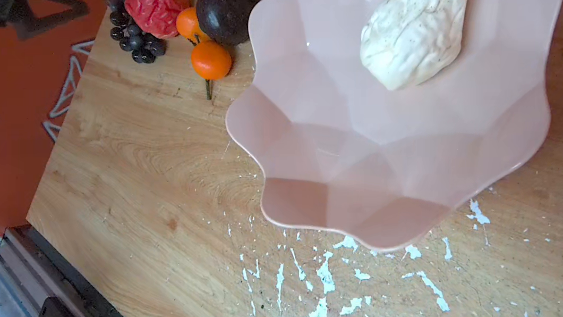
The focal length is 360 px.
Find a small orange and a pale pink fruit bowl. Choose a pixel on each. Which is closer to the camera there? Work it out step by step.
Small orange: at (211, 58), depth: about 39.9 cm
Pale pink fruit bowl: at (370, 158), depth: about 30.2 cm
Depths: 30.2 < 39.9
Closer: pale pink fruit bowl
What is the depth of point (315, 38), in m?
0.336
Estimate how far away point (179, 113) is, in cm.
45.4
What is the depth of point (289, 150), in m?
0.312
